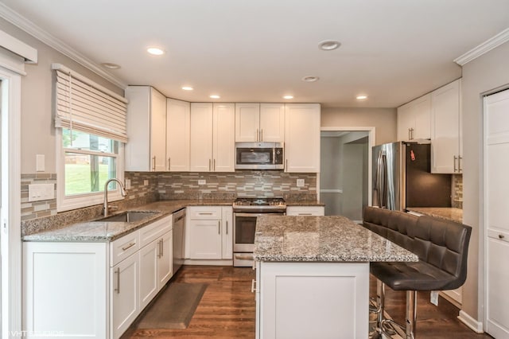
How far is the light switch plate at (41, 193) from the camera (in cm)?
198.2
